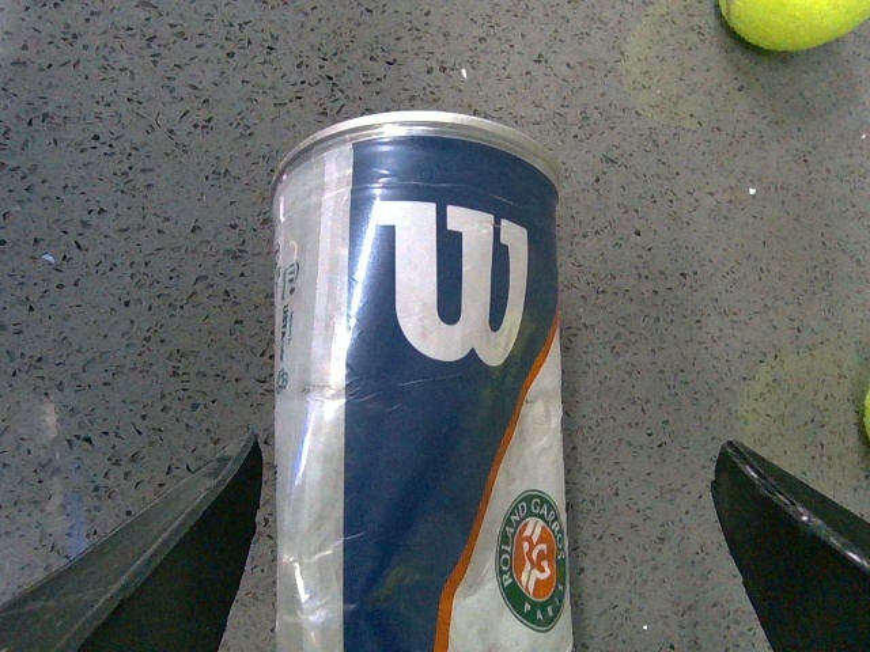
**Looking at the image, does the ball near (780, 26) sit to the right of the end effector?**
Yes.

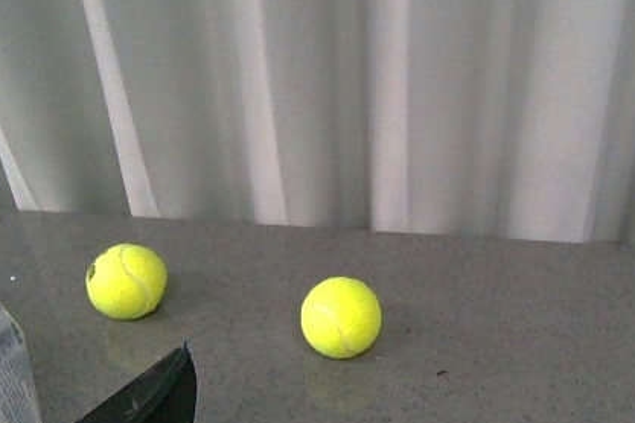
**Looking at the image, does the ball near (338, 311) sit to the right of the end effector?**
No.

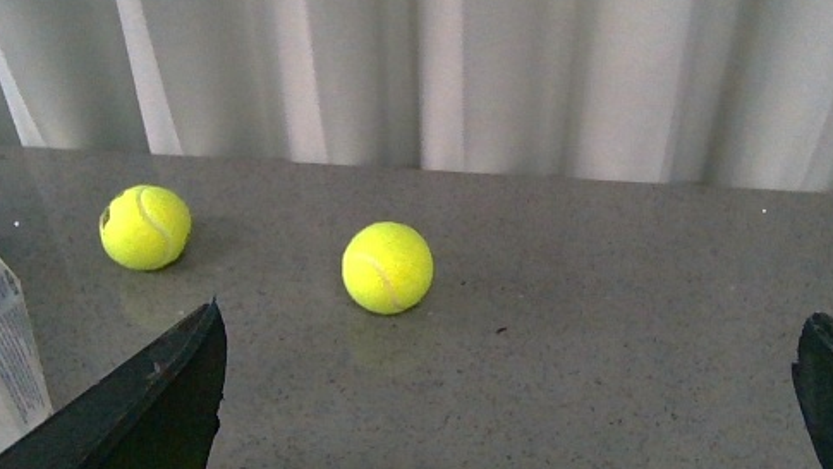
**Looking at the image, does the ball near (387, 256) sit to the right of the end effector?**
No.

